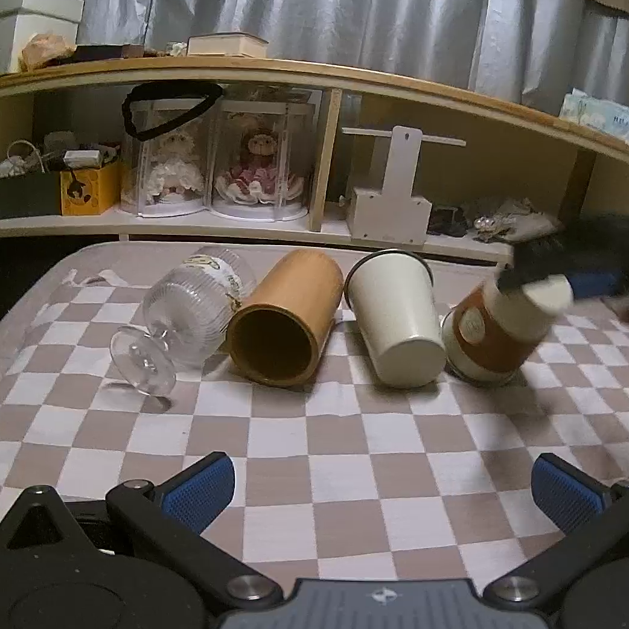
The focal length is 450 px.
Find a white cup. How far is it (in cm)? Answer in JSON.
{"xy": [389, 290], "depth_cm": 37.3}
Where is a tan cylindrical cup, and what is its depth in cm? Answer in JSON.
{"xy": [278, 334], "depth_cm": 36.3}
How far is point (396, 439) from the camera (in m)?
0.315
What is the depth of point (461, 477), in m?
0.294
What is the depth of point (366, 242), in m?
0.767
